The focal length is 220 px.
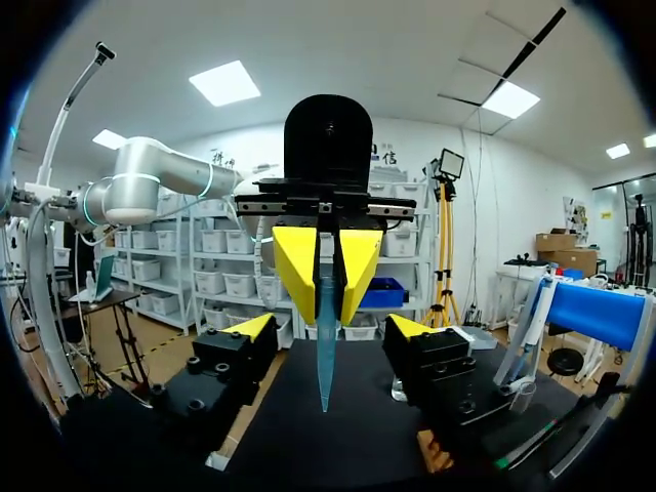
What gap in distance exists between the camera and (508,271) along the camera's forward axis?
5.686 feet

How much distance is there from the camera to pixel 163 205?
197.4cm

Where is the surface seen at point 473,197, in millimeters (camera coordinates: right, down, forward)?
(1748, -526, 2243)

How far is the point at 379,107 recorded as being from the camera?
2131 mm

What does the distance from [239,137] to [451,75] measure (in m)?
2.623

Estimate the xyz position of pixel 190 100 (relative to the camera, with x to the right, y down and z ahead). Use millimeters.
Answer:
(-1617, -1576, 1673)

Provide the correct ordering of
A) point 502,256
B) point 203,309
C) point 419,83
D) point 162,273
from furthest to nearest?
point 162,273
point 502,256
point 203,309
point 419,83

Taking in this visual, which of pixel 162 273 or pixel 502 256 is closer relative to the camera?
pixel 502 256

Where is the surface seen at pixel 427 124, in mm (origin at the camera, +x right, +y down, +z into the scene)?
(1229, -1482, 2304)

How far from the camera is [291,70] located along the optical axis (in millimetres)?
1514

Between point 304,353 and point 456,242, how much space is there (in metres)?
2.281

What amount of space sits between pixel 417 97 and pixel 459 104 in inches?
20.56

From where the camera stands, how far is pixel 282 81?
5.511 ft

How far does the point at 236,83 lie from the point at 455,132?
2679 millimetres

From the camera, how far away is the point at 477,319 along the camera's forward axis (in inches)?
85.10

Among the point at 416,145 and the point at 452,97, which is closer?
the point at 452,97

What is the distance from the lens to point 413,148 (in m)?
2.316

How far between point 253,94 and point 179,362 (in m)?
2.704

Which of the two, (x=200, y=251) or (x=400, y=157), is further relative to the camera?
(x=400, y=157)

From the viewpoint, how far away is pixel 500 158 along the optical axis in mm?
2235

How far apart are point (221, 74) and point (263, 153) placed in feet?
3.888

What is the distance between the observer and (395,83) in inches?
65.88

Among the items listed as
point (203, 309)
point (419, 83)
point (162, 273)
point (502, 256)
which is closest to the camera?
point (419, 83)
